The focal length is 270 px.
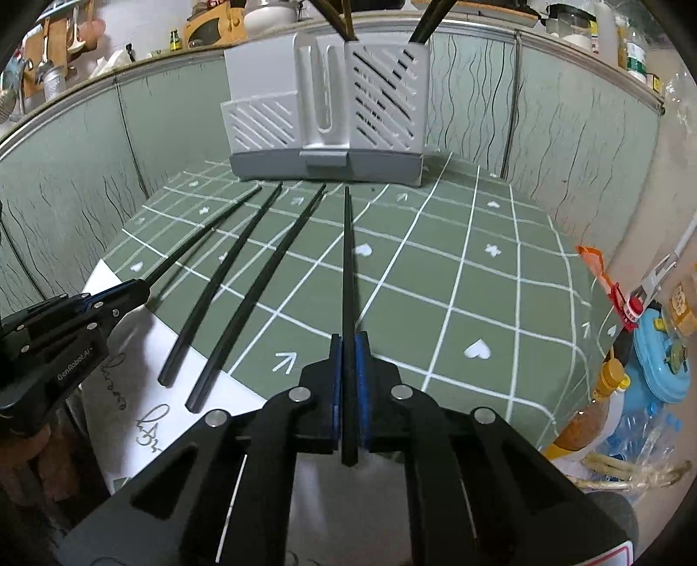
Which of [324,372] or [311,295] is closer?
[324,372]

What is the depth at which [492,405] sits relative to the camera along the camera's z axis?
111 mm

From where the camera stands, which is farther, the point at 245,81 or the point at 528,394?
the point at 245,81

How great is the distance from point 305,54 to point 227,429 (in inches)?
12.09

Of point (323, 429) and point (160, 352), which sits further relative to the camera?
point (160, 352)

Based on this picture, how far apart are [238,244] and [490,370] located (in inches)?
8.09

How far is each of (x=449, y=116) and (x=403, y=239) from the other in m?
0.547

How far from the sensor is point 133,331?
150 mm

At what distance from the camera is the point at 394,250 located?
0.201 meters

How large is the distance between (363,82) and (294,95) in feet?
0.248

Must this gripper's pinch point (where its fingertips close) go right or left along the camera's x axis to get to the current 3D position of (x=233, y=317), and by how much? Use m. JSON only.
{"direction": "left", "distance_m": 0.072}

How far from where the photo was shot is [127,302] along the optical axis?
0.138 meters

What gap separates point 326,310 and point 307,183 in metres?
0.190

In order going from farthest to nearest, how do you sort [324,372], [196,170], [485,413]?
[196,170], [324,372], [485,413]

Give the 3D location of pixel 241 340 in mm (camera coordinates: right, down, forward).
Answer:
(-62, 37, 148)

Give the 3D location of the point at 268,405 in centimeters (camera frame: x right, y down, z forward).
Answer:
(-2.3, 3.9, 7.3)

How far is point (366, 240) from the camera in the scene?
210 millimetres

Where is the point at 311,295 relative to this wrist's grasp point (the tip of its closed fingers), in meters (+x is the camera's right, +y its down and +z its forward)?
(-0.023, -0.025, 0.042)

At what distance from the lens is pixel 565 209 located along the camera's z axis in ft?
1.676

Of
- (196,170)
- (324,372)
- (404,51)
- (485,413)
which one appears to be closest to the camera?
(485,413)

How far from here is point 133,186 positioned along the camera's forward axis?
1.862ft

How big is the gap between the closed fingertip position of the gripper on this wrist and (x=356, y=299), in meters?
0.046

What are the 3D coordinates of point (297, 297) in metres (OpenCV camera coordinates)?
(-0.031, 0.012, 0.170)

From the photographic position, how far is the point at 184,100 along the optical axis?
0.594 meters

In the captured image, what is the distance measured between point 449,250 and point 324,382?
0.506 ft

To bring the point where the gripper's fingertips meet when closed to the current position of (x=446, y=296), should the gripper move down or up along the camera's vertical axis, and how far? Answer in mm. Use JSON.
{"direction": "up", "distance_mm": 25}

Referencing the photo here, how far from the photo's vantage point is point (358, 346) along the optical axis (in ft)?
0.358
